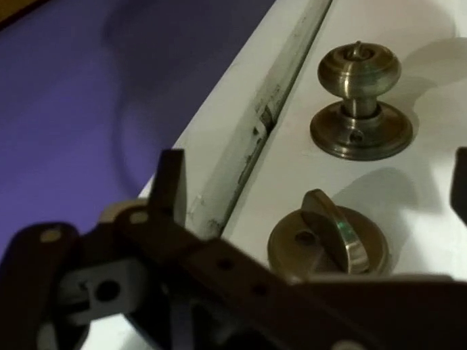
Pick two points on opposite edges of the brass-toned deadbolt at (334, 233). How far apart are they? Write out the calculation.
Real size ≈ 5.9 cm
Edge pixels: (269, 239), (379, 229)
Apparent size = sqrt((379 - 269)^2 + (239 - 229)^2) = 110 px
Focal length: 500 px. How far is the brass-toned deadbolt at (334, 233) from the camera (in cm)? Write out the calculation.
Distance from the camera = focal length * real size / apparent size = 500 * 5.9 / 110 = 26.8 cm
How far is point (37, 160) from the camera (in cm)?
37.6
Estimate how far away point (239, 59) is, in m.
0.426
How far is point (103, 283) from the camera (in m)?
0.113
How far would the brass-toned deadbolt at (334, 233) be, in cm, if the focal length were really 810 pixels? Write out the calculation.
Distance from the camera = focal length * real size / apparent size = 810 * 5.9 / 110 = 43.4 cm
